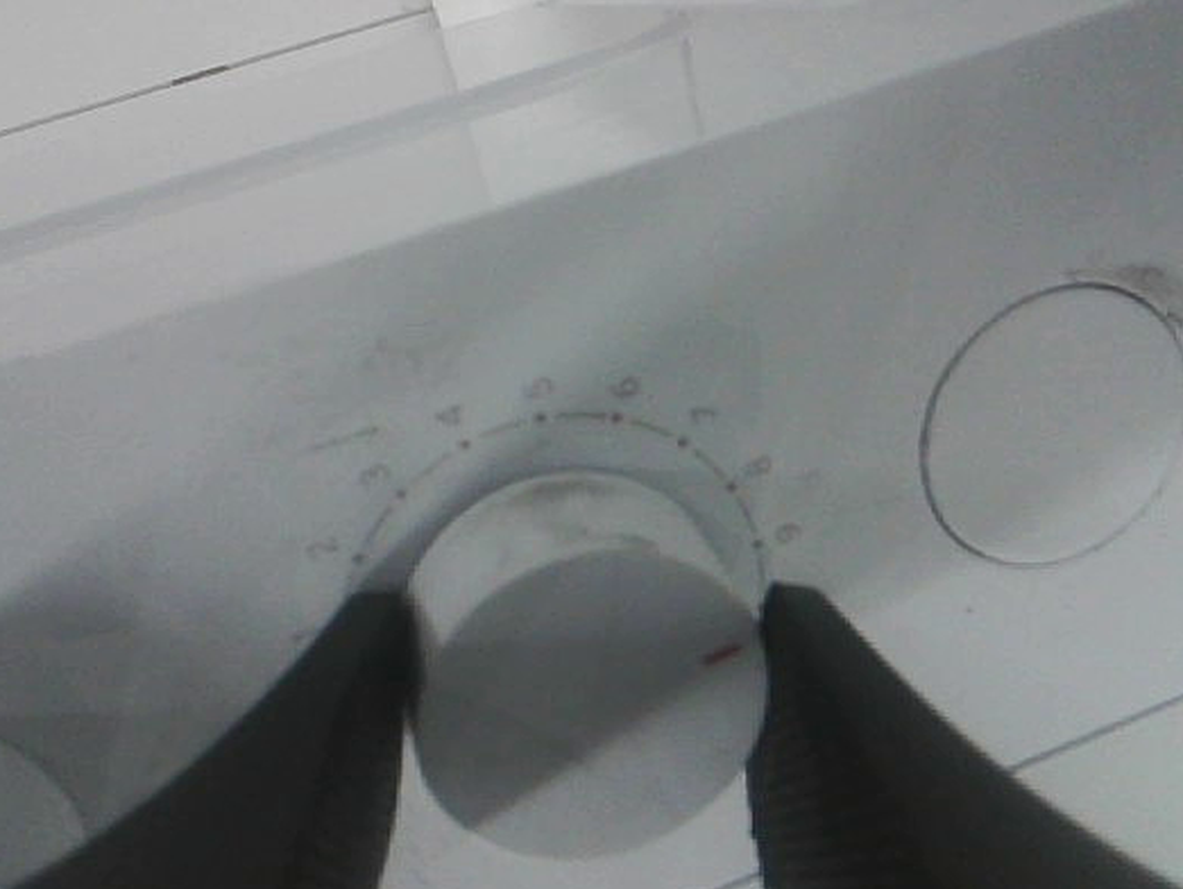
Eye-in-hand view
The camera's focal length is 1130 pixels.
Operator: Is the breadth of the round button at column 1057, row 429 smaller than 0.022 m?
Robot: nope
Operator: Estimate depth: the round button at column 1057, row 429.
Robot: 13.5 cm
